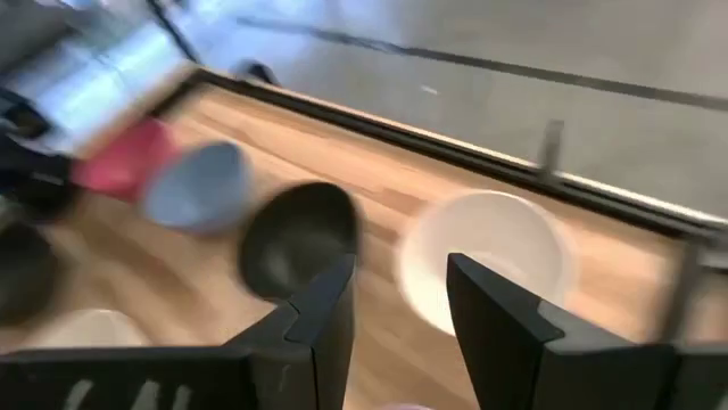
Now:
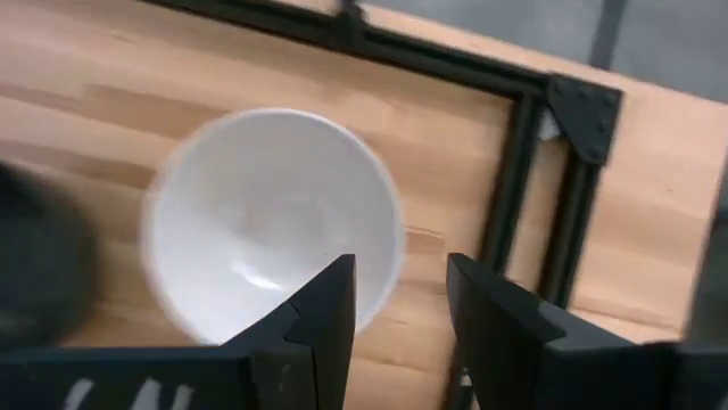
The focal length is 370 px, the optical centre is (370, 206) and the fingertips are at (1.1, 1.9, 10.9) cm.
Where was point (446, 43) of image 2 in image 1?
[616, 193]
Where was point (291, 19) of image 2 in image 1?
[509, 169]
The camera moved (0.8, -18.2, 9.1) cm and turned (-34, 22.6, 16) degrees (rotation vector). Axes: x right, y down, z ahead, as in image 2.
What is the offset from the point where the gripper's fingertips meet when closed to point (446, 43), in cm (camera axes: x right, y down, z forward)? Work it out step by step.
In image 1: (616, 193)
Lens distortion: small
Corrected for the turn = (616, 193) rotated by (34, -22.6, -16) degrees = (430, -97)
Shift in y = -97 − 43 = -140 px
Pixels from centre = -97 − 206 = -303 px
Depth = (focal length × move down − pixels from centre × move ahead) / shift = (370 × (-18.2) − (-303) × 9.1) / (-140) = (-6734 − (-2757.3)) / (-140) = -3976.7 / (-140) = 28.4 cm
Right of the camera = (x − centre x) × depth / focal length = (446 − 370) × 28.4 / 370 = 5.8 cm
Down from the camera = (y − centre y) × depth / focal length = (43 − 206) × 28.4 / 370 = -12.5 cm
Offset = (right, down, depth) − fingertips = (5.8, -12.5, 28.4) − (1.1, 1.9, 10.9) = (4.7, -14.4, 17.5) cm
Would closing now pinch that exact spot? no
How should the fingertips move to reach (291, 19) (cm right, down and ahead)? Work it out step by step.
In image 1: (509, 169)
Lens distortion: small
Corrected for the turn = (509, 169) rotated by (34, -22.6, -16) degrees = (317, -117)
Shift in y = -117 − 19 = -136 px
Pixels from centre = -117 − 206 = -323 px
Depth = (focal length × move down − pixels from centre × move ahead) / shift = (370 × (-18.2) − (-323) × 9.1) / (-136) = (-6734 − (-2939.3)) / (-136) = -3794.7 / (-136) = 27.9 cm
Right of the camera = (x − centre x) × depth / focal length = (291 − 370) × 27.9 / 370 = -6.0 cm
Down from the camera = (y − centre y) × depth / focal length = (19 − 206) × 27.9 / 370 = -14.1 cm
Offset = (right, down, depth) − fingertips = (-6.0, -14.1, 27.9) − (1.1, 1.9, 10.9) = (-7.1, -16.0, 17.0) cm
Would closing now pinch that exact spot? no
